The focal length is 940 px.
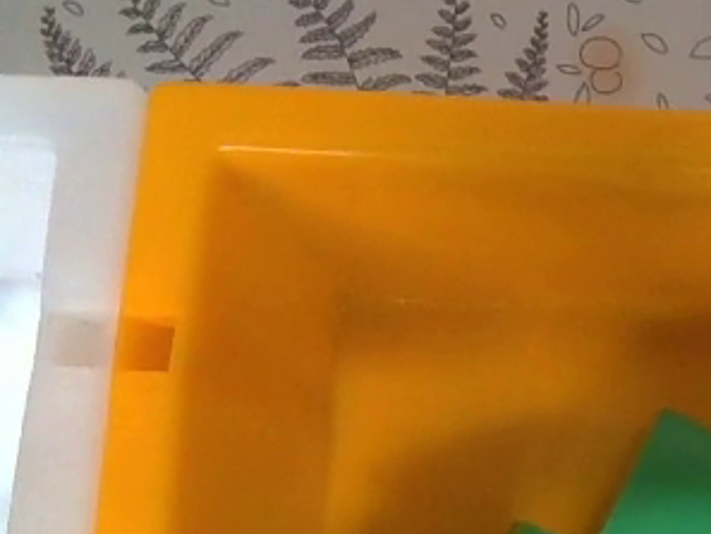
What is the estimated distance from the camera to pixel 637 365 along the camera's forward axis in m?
0.181

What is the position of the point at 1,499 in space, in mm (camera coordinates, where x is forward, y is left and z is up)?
(202, 72, -48)

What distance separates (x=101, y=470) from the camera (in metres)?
0.117

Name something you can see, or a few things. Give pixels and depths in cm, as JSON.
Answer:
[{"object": "smooth orange-yellow bin", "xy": [580, 128], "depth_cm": 11.8}]

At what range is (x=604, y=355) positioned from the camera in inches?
7.18

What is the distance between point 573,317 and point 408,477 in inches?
1.81

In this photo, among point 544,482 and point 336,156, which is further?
point 544,482

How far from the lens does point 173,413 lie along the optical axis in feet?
0.386

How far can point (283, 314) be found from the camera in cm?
15.6

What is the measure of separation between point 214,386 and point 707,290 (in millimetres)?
87

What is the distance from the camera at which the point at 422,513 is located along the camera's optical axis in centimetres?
18.2

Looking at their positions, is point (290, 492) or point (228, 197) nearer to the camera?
point (228, 197)

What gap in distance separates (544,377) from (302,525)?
55mm

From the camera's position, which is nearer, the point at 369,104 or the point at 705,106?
the point at 369,104

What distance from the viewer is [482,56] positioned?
208mm

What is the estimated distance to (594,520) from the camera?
175 millimetres

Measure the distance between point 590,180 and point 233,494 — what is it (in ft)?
0.215

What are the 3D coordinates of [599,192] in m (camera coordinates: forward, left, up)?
(0.122, -0.032, 0.010)
